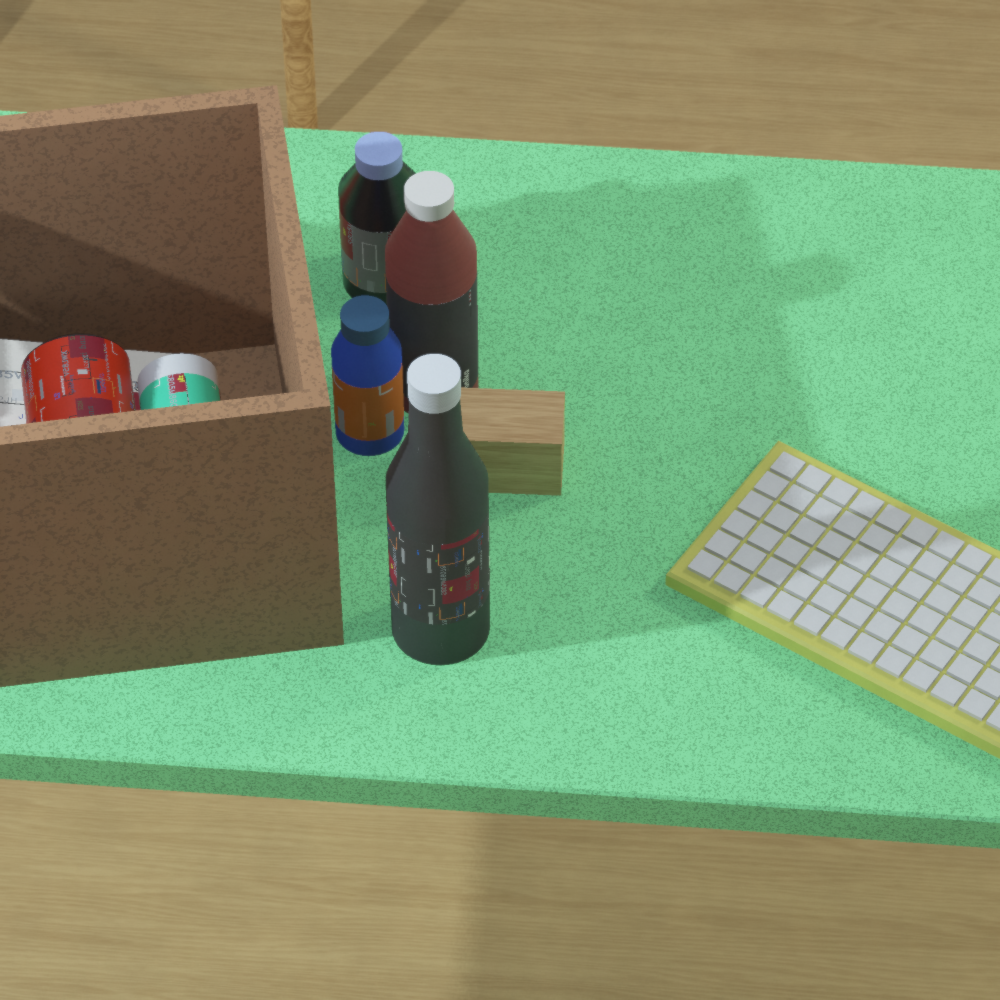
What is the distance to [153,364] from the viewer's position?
2440mm

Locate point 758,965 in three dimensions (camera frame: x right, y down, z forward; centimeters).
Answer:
(20.7, 37.4, 325.3)

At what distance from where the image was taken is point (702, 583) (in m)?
2.463

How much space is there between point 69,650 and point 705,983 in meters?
0.974

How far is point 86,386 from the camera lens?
240.9 cm

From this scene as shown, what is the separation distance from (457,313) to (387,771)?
298mm

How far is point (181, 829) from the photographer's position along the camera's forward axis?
3.341 m

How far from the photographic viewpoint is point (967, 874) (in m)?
3.308

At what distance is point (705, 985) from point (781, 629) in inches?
33.84

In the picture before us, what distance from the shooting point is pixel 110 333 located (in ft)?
8.441

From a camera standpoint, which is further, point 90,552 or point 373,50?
point 373,50

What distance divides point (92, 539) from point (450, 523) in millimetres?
207

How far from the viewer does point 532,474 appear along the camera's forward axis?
8.240 feet

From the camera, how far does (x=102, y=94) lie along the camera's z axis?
3.892m

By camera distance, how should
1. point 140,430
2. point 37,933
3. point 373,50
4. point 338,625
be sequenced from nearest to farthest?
point 140,430, point 338,625, point 37,933, point 373,50

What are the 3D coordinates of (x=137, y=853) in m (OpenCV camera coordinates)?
(-0.297, 0.290, 3.326)

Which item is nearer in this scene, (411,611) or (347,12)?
(411,611)
